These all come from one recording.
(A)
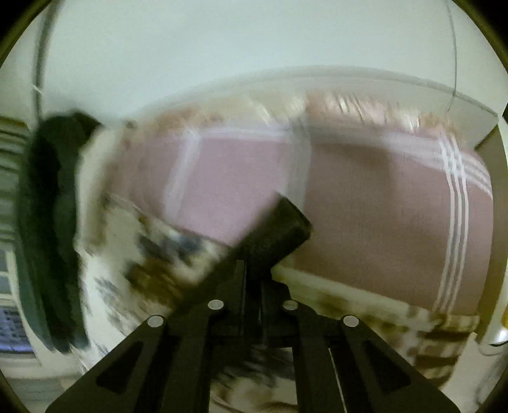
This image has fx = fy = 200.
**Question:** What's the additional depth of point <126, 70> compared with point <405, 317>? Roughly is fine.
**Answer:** Point <126, 70> is farther from the camera than point <405, 317> by 9 centimeters.

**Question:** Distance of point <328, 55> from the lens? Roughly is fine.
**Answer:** Along the camera's viewing axis, point <328, 55> is 13 centimeters out.

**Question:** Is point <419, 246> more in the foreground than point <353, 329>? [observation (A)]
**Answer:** no

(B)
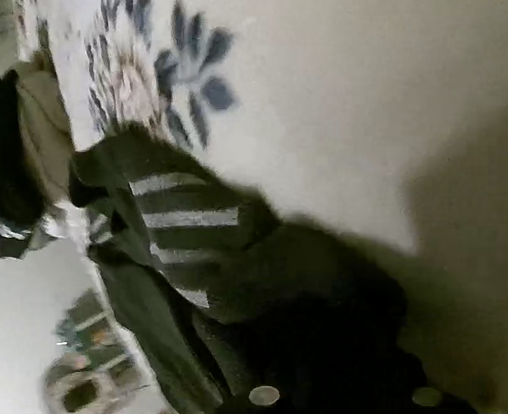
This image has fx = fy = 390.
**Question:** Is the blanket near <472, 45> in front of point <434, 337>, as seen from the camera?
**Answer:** yes

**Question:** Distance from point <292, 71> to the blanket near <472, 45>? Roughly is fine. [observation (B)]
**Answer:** The blanket near <472, 45> and point <292, 71> are 5 centimeters apart.

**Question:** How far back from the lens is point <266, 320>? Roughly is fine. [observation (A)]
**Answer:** The depth of point <266, 320> is 7 centimeters.

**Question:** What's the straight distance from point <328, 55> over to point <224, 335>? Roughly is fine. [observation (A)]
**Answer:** As the crow flies, point <328, 55> to point <224, 335> is 23 centimeters.

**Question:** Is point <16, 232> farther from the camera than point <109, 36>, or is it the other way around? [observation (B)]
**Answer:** Between point <16, 232> and point <109, 36>, the one lying at greater depth is point <16, 232>.

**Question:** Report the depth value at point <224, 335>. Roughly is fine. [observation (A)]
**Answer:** The image puts point <224, 335> at a depth of 7 centimeters.

